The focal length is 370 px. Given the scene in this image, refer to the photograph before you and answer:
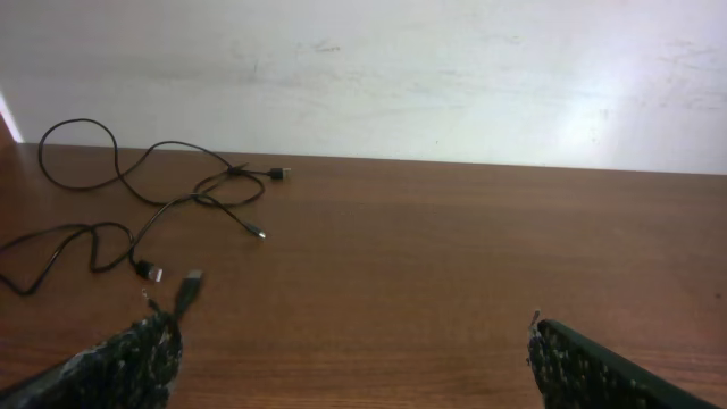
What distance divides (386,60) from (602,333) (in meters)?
0.442

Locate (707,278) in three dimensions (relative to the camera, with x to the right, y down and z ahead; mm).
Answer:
(371, 80, 395)

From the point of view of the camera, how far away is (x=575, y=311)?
1.124 ft

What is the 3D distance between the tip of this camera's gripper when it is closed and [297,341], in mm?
223

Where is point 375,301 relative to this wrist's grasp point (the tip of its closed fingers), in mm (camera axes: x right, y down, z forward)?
(11, 55, 245)

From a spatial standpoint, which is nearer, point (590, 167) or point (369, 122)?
point (369, 122)

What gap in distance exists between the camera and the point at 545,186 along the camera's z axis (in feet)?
1.867

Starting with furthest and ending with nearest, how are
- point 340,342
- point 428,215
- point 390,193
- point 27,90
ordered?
point 27,90, point 390,193, point 428,215, point 340,342

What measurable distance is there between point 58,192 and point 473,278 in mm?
526

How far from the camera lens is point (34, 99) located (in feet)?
1.897

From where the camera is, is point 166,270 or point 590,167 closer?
point 166,270

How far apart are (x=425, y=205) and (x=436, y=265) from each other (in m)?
0.129

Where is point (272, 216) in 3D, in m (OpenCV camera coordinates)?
(-0.114, 0.014, 0.457)

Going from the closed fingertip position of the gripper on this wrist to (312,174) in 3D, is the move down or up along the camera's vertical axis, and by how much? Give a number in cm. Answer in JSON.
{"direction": "up", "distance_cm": 8.1}

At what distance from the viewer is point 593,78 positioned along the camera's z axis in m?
0.569

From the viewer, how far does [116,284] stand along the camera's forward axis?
13.42 inches

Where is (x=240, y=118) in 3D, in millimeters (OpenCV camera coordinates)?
(-201, -141, 599)

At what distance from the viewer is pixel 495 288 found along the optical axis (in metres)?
0.365

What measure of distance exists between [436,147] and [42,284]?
536 millimetres

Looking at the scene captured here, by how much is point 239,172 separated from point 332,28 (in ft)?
0.824

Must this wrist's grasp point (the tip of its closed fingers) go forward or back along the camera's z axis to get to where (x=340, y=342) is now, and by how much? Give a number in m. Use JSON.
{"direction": "forward", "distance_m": 0.204}

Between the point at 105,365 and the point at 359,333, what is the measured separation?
0.257 m

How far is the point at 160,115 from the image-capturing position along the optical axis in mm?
594

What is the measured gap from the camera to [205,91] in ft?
1.890

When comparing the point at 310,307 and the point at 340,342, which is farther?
the point at 310,307

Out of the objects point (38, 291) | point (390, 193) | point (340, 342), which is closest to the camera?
point (340, 342)

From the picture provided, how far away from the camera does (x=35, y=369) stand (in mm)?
263
